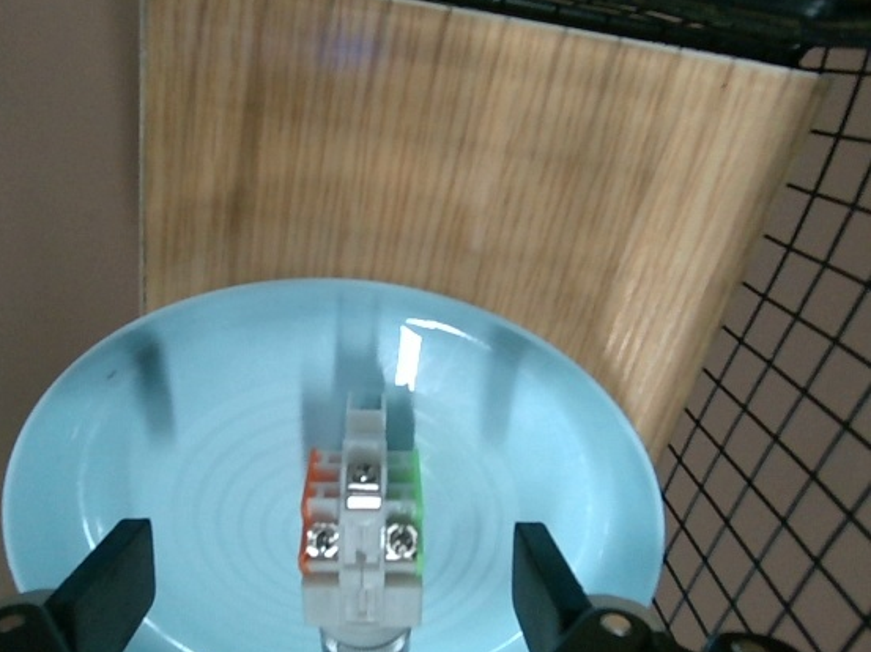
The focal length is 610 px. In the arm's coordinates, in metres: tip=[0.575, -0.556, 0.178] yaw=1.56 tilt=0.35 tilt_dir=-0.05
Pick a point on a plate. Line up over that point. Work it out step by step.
Plate: at (183, 424)
Going straight down, the gripper lands at: (333, 555)
Gap right in the picture ≈ -0.042 m
Gap up in the picture ≈ 0.030 m
Picture right, in the arm's axes = (cos(yaw), sin(yaw)) = (cos(1.56), sin(1.56)) = (0.011, 1.000)
Picture up, in the arm's axes = (-sin(yaw), cos(yaw)) = (-1.000, 0.011)
Move = gap right × picture right + gap up × picture up = -0.042 × (0.011, 1.000) + 0.030 × (-1.000, 0.011) = (-0.030, -0.042) m
Target = tip + move = (0.575, -0.556) + (-0.030, -0.042) = (0.545, -0.598) m
Length of the move = √((-0.030)² + (-0.042)²) = 0.052 m
Lined up already (within 0.02 m)? 0.052 ≥ 0.02, so no
